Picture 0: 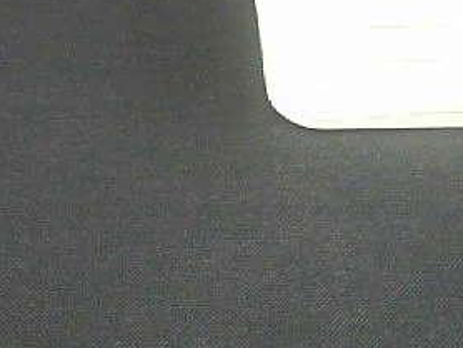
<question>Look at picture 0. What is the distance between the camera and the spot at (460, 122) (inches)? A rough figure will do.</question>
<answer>19</answer>
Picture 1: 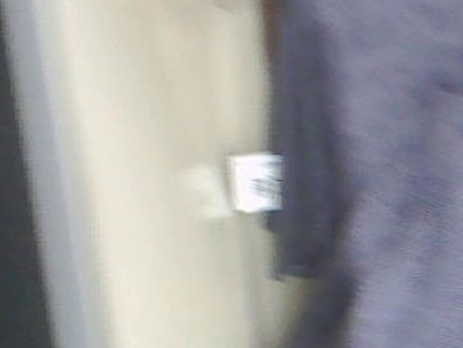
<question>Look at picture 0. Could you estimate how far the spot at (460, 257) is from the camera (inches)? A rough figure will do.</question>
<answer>17</answer>
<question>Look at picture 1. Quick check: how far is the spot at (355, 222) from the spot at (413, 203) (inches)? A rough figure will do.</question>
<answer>1</answer>
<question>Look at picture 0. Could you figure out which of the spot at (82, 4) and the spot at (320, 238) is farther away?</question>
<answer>spot at (82, 4)</answer>
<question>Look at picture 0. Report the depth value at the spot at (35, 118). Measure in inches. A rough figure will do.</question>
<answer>19</answer>
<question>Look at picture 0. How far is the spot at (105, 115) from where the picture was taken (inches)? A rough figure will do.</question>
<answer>19</answer>
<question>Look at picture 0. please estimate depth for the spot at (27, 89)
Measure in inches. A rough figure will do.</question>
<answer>20</answer>
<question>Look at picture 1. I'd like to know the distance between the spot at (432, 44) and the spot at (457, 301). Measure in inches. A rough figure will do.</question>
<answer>5</answer>
